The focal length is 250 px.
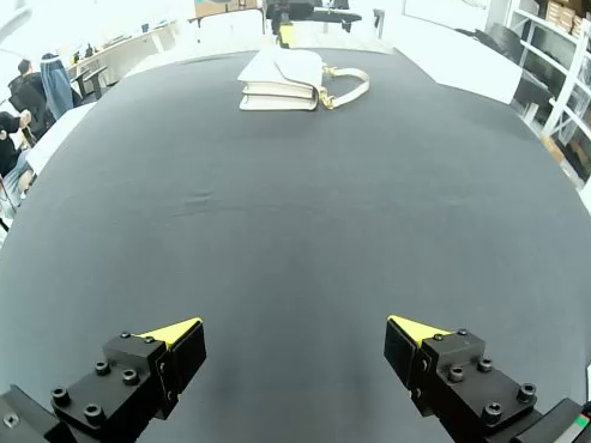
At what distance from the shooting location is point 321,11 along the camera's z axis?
135.8 centimetres

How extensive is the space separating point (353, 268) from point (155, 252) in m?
0.202

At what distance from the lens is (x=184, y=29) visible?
73.42 inches

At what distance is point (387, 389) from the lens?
0.162 metres

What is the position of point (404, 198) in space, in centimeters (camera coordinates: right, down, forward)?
(12.9, -2.8, 28.1)

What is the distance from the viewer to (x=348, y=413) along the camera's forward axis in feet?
0.501

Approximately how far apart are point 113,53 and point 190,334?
3.567 m

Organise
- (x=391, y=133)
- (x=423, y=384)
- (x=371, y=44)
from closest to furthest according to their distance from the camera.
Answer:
(x=423, y=384) < (x=391, y=133) < (x=371, y=44)

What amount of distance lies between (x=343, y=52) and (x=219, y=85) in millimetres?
410

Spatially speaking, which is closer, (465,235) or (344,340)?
(344,340)

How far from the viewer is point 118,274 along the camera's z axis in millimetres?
219

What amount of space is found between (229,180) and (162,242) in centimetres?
10.9

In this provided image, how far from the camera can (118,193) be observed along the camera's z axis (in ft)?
0.954

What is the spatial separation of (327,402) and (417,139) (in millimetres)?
378

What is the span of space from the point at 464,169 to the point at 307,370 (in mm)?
350

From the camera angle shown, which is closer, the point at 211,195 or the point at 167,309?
the point at 167,309

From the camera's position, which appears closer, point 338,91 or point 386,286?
point 386,286

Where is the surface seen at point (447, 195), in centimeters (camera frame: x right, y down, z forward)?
(19.7, -3.5, 28.6)

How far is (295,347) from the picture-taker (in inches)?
7.35

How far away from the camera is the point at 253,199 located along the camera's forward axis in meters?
0.279

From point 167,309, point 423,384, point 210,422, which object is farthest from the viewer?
point 167,309

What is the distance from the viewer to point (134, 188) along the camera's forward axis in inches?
11.60

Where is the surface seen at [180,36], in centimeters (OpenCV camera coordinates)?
(-119.5, -194.6, 192.4)
